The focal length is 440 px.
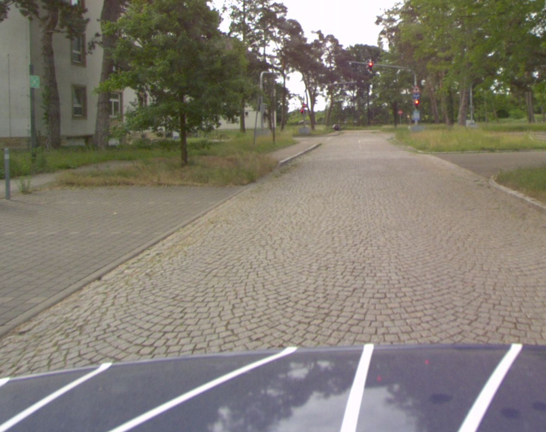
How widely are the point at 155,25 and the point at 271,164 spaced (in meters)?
5.68

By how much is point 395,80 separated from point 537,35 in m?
59.4

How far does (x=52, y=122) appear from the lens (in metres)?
23.8

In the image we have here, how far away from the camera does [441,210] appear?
25.7 feet

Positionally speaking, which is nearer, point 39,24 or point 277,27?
point 39,24

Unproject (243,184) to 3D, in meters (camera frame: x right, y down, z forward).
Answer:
(-0.68, -0.92, 12.64)

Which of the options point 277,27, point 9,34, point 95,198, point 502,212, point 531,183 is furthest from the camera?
point 277,27

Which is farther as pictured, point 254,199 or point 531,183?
point 254,199

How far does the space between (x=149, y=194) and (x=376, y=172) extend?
21.4ft

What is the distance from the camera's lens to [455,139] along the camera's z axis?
23.0 meters

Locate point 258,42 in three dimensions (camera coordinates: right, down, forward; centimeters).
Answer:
(-173, -2176, 5398)

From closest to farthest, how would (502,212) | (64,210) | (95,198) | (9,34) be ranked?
(502,212) → (64,210) → (95,198) → (9,34)

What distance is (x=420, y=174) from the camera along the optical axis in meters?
13.0

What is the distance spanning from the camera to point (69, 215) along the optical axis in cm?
988

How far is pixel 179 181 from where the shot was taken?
13.2 meters

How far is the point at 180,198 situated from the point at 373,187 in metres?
4.69

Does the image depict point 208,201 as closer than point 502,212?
No

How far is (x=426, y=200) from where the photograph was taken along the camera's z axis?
8848 millimetres

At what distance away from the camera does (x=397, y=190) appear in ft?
33.3

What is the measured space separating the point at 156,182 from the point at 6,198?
318 cm

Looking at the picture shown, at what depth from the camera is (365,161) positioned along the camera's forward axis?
17.6m

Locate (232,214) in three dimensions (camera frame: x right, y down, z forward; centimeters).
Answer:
(-69, -7, 918)

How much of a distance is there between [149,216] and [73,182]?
4.79 metres
